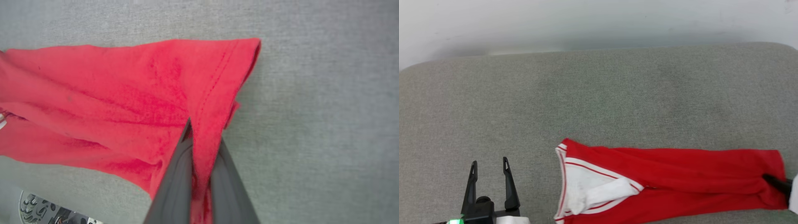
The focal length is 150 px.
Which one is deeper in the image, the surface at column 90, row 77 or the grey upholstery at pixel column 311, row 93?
The surface at column 90, row 77 is further away.
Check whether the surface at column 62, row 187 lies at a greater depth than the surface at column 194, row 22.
Yes.
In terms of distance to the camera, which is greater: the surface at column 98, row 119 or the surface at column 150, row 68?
It's the surface at column 98, row 119.
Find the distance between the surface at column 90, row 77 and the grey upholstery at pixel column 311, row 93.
Just about 8.1 inches.
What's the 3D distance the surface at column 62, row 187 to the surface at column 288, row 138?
approx 10.2 inches
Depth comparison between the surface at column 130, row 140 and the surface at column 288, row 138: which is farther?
The surface at column 130, row 140, I'd say.
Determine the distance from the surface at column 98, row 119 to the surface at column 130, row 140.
It's about 1.8 inches.
